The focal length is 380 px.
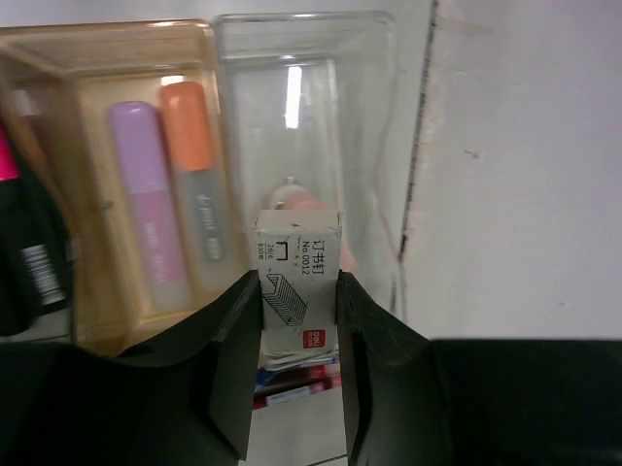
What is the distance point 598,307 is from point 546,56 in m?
0.214

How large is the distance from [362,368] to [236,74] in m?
0.189

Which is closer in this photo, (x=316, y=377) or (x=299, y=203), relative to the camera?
(x=299, y=203)

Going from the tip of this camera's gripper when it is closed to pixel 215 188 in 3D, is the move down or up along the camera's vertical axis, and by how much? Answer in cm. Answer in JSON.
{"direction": "up", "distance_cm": 4.4}

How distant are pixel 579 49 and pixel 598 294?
7.77 inches

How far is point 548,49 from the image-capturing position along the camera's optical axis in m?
0.253

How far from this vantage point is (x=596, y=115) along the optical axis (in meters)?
0.275

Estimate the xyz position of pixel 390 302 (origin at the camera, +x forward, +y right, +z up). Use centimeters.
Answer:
(27.5, 5.5, -5.0)

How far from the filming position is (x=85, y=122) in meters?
0.199

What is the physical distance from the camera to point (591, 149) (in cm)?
28.1

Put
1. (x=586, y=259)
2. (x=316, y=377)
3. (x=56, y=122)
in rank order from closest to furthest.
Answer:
(x=56, y=122) → (x=316, y=377) → (x=586, y=259)

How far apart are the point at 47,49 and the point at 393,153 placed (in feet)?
0.615

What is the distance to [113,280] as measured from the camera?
22.3cm

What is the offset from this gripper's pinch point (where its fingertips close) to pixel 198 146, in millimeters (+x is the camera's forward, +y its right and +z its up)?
(54, -55, 65)

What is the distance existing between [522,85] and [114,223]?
27.4cm

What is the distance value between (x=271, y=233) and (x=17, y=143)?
141 millimetres

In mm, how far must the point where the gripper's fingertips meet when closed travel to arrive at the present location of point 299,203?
87

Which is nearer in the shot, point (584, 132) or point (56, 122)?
point (56, 122)

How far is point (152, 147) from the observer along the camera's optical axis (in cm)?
19.7

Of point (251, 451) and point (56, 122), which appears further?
point (251, 451)

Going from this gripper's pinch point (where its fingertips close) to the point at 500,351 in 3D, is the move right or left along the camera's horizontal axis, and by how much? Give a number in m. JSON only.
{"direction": "right", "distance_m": 0.023}

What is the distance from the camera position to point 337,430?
0.964ft

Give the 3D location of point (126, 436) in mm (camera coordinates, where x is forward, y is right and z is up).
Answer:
(52, -26, -28)

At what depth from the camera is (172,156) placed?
0.203 m

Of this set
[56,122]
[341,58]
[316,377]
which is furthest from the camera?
[316,377]

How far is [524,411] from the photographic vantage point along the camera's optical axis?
30mm

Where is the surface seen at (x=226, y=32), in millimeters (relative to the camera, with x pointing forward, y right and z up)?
(208, -48, 111)
